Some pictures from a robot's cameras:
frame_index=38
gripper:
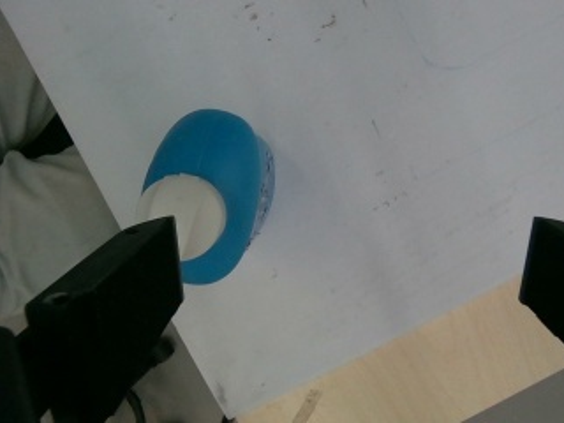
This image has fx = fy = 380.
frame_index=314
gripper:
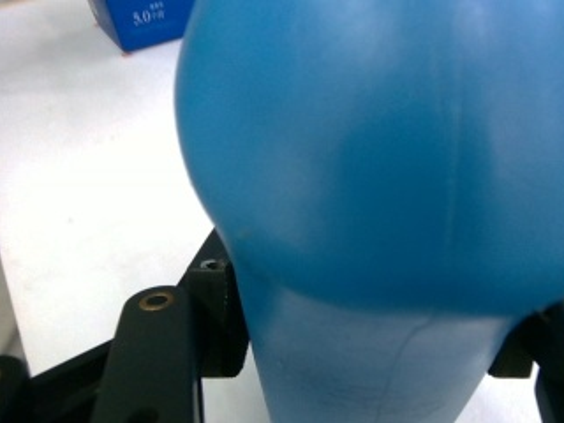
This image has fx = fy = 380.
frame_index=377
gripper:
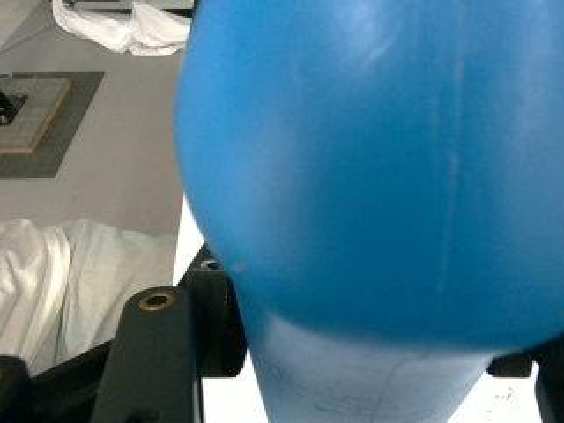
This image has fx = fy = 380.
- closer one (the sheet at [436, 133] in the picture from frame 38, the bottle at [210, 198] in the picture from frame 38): The bottle.
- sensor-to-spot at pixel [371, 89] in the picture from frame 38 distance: 33 cm.
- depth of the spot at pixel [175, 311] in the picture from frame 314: 7 cm.
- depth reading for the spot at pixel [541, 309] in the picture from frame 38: 9 cm.
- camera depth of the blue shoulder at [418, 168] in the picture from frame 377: 4 cm.
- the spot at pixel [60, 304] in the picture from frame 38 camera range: 6 cm.
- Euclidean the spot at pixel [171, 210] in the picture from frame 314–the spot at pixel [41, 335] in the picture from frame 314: 10 cm.
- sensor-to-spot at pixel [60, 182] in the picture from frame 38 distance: 47 cm.
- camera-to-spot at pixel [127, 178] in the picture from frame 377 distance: 127 cm.
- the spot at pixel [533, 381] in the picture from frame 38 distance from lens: 36 cm.
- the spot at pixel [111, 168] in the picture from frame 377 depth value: 130 cm.
